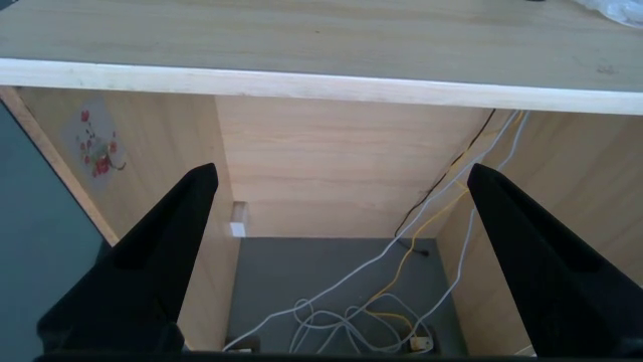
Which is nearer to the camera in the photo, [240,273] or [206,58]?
[206,58]

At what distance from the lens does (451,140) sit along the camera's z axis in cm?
92.1

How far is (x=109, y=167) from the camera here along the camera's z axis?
347 mm

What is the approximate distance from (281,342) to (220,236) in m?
0.387

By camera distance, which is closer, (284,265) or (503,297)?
(503,297)

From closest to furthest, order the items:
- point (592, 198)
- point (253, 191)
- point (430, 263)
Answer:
point (592, 198)
point (253, 191)
point (430, 263)

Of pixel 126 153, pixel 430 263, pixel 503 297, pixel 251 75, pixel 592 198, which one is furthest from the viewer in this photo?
pixel 430 263

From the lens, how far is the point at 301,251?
3.931 ft

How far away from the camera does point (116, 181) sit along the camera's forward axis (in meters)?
0.360

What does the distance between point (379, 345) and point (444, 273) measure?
0.351 metres

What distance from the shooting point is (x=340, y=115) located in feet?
2.776

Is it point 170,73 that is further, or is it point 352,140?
point 352,140

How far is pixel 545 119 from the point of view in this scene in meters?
0.757

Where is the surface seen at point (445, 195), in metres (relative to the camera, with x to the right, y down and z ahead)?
(0.401, 0.024, 1.081)

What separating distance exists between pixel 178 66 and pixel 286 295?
1023 mm

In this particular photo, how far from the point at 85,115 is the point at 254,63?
0.216m

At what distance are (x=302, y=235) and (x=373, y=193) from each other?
321 millimetres

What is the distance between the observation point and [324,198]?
107.7 centimetres

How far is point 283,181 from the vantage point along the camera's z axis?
1.013 m

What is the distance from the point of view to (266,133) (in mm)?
876

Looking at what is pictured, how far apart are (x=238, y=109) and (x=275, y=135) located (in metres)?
0.118

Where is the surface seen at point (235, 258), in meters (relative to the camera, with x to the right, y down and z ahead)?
(-0.288, 0.238, 1.130)

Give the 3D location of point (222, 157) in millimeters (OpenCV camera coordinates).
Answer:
(-261, -82, 886)
